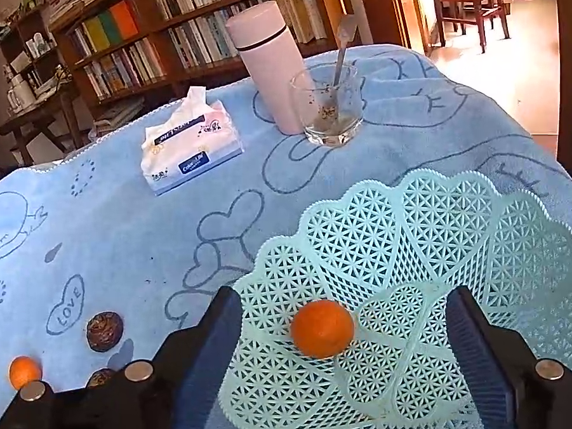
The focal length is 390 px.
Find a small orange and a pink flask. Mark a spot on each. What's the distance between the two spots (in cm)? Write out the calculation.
Small orange: pixel (323, 329), depth: about 22.6 cm
Pink flask: pixel (266, 65), depth: about 41.5 cm
Offset in the image plane: about 23.6 cm
Depth offset = 41.5 - 22.6 = 18.9 cm
Straight-line distance = sqrt(offset in the image plane^2 + depth offset^2) = sqrt(23.6^2 + 18.9^2) = 30.2 cm
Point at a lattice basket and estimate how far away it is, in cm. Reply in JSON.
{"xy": [523, 237], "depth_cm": 22.2}
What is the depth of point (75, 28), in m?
1.672
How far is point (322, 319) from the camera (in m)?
0.228
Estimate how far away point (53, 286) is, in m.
0.369
